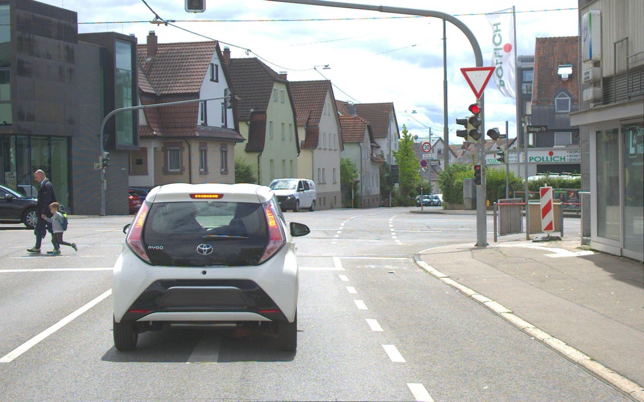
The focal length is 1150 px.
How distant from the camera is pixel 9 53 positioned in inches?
2034

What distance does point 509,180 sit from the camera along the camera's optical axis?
56.4 meters

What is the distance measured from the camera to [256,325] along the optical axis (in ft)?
31.1

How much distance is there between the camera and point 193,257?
376 inches

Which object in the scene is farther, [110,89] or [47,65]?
[110,89]

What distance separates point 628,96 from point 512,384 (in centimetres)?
1161

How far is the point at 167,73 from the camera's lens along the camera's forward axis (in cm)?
7407

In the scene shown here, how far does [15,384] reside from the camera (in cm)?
854

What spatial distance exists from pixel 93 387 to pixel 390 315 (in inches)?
208

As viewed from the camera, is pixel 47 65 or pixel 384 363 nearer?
pixel 384 363

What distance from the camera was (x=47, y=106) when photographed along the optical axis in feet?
173

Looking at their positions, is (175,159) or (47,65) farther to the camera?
(175,159)

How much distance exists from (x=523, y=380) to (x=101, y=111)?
172 ft

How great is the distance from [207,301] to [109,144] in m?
52.0

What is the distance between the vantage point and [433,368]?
9460 millimetres

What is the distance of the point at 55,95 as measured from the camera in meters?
53.7

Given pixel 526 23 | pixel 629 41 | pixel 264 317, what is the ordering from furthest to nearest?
1. pixel 526 23
2. pixel 629 41
3. pixel 264 317

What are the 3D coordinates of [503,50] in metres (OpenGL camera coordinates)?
(10.24, 8.16, -64.15)

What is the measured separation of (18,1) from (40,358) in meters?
44.3

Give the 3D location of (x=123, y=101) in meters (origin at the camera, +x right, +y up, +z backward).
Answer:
(-10.47, 5.10, -61.29)

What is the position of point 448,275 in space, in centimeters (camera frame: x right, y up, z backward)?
(211, -129, -1885)

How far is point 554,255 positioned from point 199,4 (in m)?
9.39

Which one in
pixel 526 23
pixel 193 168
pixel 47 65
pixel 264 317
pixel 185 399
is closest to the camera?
pixel 185 399
